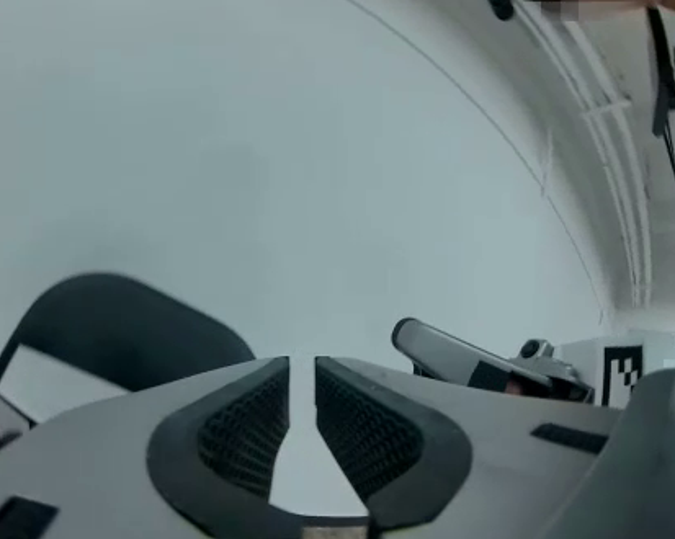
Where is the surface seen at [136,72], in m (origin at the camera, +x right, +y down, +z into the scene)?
(-0.622, -0.613, 0.473)

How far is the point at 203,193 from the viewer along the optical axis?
2.041 feet

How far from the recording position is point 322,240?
786mm

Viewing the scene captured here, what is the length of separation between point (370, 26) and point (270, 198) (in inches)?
37.32

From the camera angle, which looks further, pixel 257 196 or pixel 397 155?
pixel 397 155

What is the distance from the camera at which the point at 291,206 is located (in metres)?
0.736

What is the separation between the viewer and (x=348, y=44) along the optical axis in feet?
2.530

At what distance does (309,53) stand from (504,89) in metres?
1.372

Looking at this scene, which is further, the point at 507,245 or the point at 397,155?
the point at 507,245

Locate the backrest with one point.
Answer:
(116, 330)

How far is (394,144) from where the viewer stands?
0.878m

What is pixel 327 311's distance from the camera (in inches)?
32.08

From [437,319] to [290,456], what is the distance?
2.545 feet

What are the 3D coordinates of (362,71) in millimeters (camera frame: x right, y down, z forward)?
(120, -781, 802)

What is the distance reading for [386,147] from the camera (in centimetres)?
86.2

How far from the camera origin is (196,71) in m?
0.558

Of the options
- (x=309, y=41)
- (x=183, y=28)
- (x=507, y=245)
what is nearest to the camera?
(x=183, y=28)

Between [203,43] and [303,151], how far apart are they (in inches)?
20.96
